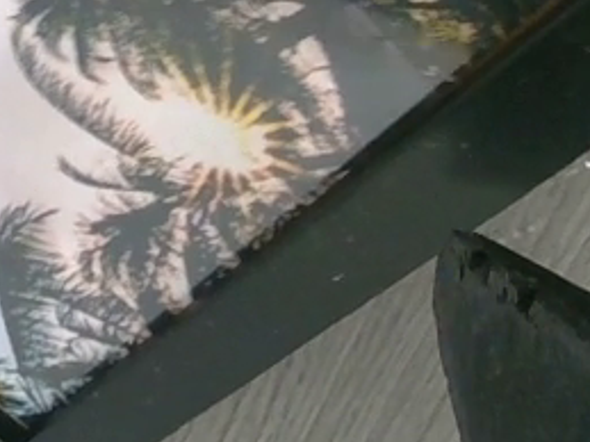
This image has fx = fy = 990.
<question>How far does the spot at pixel (495, 408) lie from the point of view of this shot?</question>
<answer>129 mm.</answer>
<question>How far does the spot at pixel (515, 235) lie from the point of view of this shot?</question>
<answer>200 mm.</answer>
<question>How far does the spot at pixel (552, 260) lie from the point of view of this shot?</question>
<answer>201 mm.</answer>
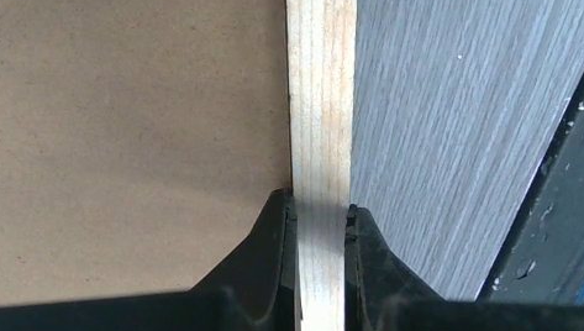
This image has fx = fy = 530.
<question>How far does the spot at pixel (171, 219) lie from the point of view of this shot?</question>
<answer>227 mm.</answer>
<question>How far does the spot at pixel (500, 3) lie from the point of view of this shot?</question>
<answer>191 mm.</answer>
<question>How far does the spot at pixel (17, 141) lie from the point of view of this shot?</question>
<answer>198 mm.</answer>
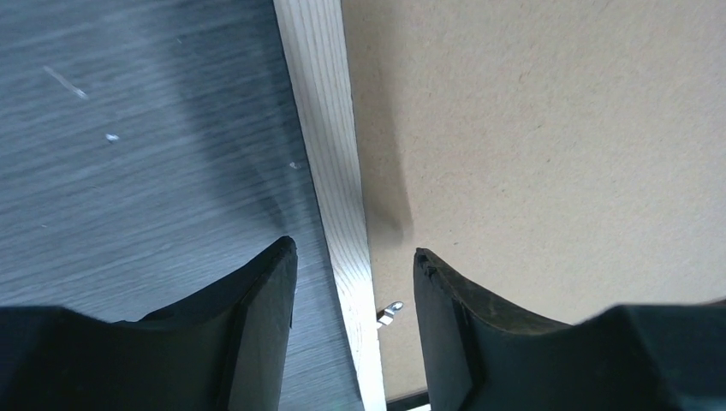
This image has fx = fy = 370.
<question>How far does the spot at pixel (98, 275) lie from the point of view of this shot?</question>
<answer>144 mm.</answer>
<question>How far does the spot at pixel (495, 190) lie from the point of view of this shot?</question>
<answer>157 mm.</answer>
<question>How far does the spot at pixel (396, 215) lie from the point of view of this shot?</question>
<answer>153 mm.</answer>
